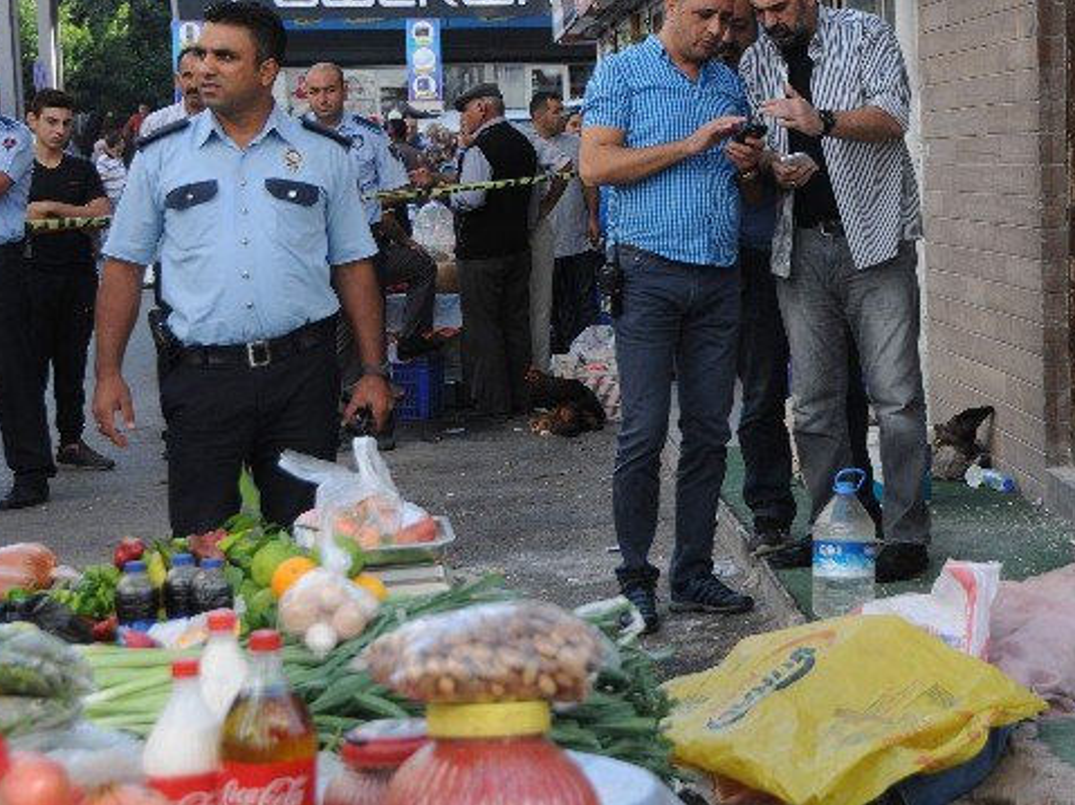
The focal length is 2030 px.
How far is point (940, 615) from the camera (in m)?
5.691
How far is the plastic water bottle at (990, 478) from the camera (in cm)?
918.0
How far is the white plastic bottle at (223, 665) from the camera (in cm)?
289.1
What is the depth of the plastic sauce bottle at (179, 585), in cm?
442.2
